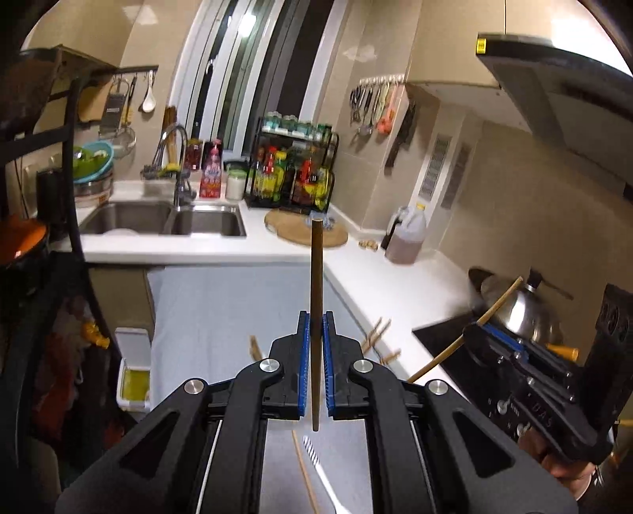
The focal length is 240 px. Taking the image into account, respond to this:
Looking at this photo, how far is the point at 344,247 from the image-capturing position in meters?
0.948

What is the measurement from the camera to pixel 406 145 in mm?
861

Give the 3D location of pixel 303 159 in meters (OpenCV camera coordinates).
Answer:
(-0.068, -0.486, 1.138)

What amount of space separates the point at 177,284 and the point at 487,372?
876mm

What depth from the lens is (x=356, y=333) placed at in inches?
23.67

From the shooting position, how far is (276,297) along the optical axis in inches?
26.01

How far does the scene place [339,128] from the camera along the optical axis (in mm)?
1138

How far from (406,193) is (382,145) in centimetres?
23.8

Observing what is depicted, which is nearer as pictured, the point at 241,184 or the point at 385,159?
the point at 385,159

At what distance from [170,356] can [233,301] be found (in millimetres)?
231

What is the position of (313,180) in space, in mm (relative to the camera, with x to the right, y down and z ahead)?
(-15, -375, 1150)

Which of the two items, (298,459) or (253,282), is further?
(253,282)

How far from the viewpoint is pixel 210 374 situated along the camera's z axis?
40.2cm

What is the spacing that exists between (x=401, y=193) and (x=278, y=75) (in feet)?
2.902

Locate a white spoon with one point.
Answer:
(322, 479)

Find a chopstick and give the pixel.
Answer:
(316, 277)

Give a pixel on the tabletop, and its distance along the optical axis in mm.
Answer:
(221, 308), 567 mm

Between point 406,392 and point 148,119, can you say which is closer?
point 406,392

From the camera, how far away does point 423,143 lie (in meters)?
0.881

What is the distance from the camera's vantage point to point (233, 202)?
111.0 cm
